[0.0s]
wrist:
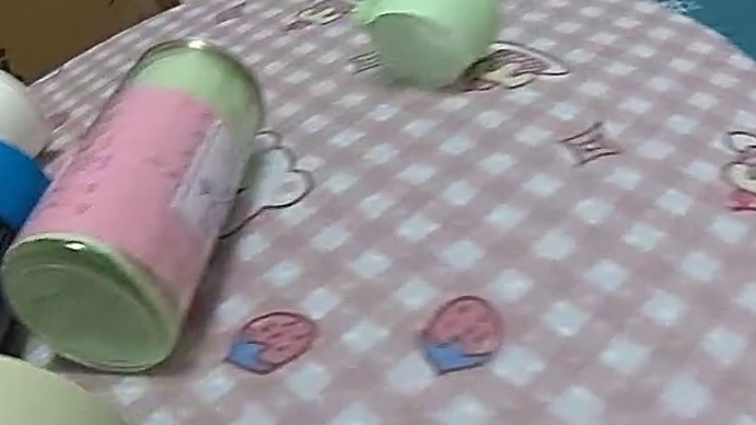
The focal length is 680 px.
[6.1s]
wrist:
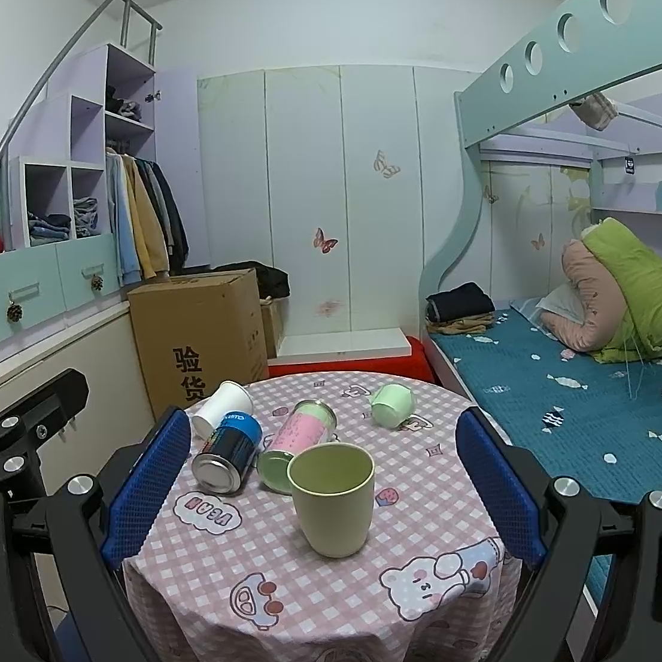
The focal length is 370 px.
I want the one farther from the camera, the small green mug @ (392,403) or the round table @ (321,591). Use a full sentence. Of the small green mug @ (392,403) and the round table @ (321,591), the more distant from the viewpoint is the small green mug.
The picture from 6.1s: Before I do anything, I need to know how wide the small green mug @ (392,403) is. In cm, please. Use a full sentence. Measured across, the small green mug @ (392,403) comes to 7 cm.
